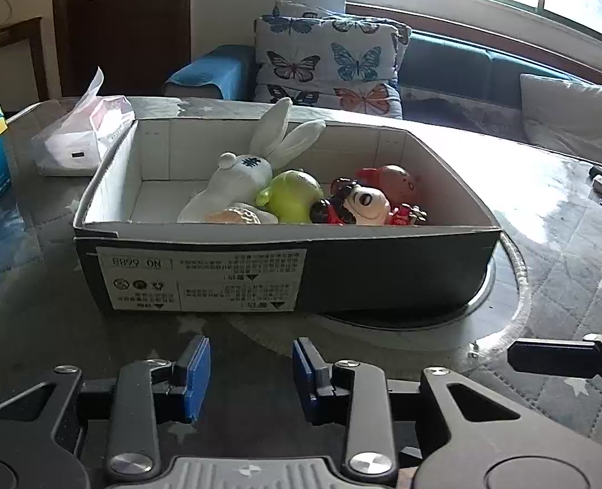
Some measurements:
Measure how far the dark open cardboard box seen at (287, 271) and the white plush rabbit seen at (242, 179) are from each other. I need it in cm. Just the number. 11.2
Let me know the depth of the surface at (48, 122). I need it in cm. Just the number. 54.6
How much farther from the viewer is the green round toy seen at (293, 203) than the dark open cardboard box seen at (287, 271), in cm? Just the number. 7.4
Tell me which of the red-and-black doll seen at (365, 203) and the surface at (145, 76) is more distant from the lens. surface at (145, 76)
